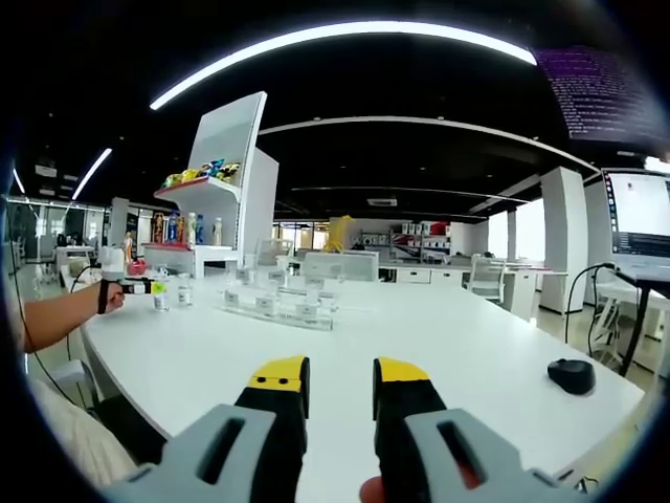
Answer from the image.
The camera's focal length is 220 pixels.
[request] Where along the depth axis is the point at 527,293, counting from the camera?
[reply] 7.0ft
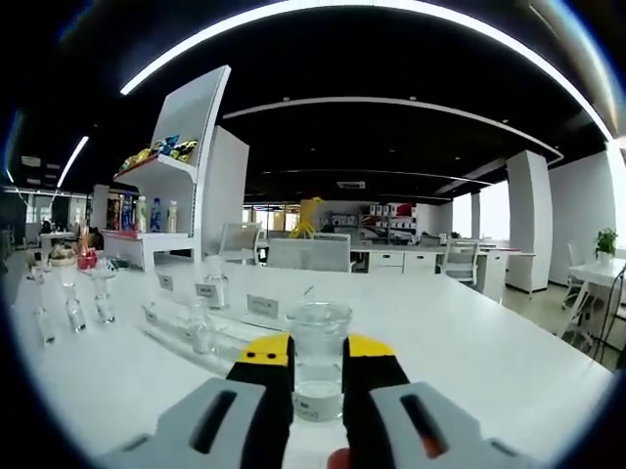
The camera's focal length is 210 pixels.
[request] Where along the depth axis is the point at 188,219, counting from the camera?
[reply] 3.2ft
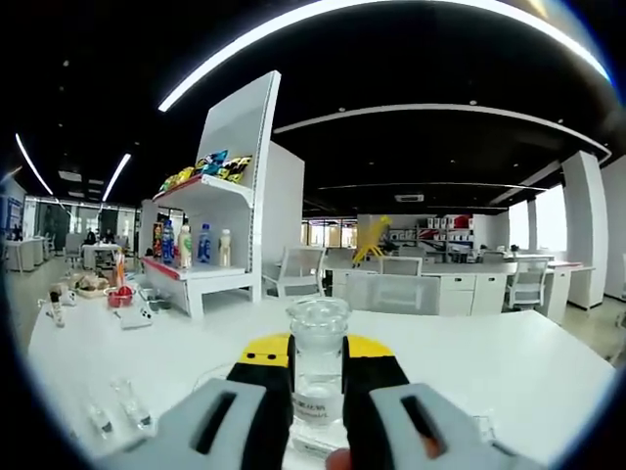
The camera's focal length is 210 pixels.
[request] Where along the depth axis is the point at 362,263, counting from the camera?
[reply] 8.9ft
